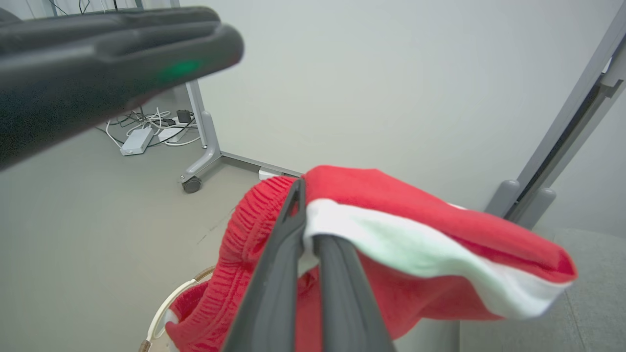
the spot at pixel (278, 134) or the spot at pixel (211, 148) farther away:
the spot at pixel (211, 148)
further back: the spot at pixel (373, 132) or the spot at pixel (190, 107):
the spot at pixel (190, 107)
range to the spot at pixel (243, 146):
0.88m
